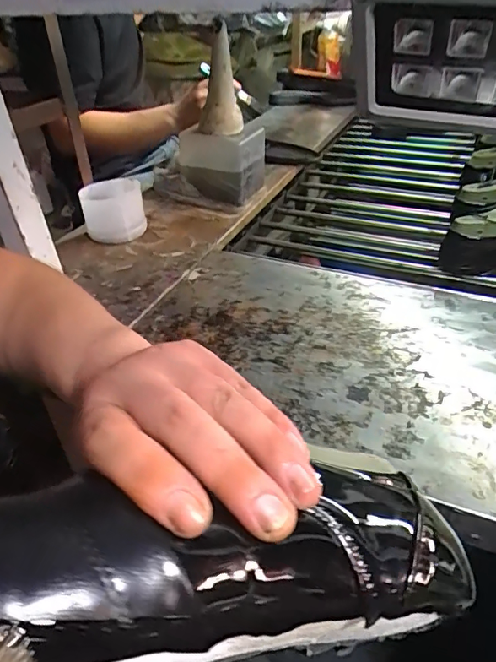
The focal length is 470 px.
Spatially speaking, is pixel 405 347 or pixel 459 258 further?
pixel 459 258

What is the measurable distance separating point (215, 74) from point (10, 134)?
1.175ft

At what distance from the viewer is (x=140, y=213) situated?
2.385 ft

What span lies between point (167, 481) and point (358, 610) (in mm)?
92

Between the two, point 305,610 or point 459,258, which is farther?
point 459,258

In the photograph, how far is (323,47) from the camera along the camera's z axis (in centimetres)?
186.2

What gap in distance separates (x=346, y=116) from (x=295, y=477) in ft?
4.76

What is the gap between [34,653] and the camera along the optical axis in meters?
0.12

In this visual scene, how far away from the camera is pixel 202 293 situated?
0.61 meters

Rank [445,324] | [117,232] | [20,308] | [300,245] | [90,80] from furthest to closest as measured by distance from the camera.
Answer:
[90,80] > [300,245] > [117,232] > [445,324] > [20,308]

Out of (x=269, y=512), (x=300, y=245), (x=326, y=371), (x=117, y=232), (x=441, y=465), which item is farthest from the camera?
(x=300, y=245)

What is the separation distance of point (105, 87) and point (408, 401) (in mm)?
1099

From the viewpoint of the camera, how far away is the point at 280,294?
0.59 metres

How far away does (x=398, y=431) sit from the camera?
410mm

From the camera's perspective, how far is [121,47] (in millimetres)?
1112

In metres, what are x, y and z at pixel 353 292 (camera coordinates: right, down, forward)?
(0.131, -0.047, 0.585)

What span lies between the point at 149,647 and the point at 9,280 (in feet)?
0.92

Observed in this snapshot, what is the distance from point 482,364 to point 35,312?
40.8 centimetres

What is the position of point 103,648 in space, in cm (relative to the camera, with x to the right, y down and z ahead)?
(-4.1, 9.0, 13.5)

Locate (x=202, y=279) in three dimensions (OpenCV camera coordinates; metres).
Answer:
(-0.062, -0.070, 0.638)

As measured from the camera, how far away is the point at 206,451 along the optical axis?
16.9 centimetres

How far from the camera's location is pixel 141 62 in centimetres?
128.5

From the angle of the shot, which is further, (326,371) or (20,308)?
(326,371)
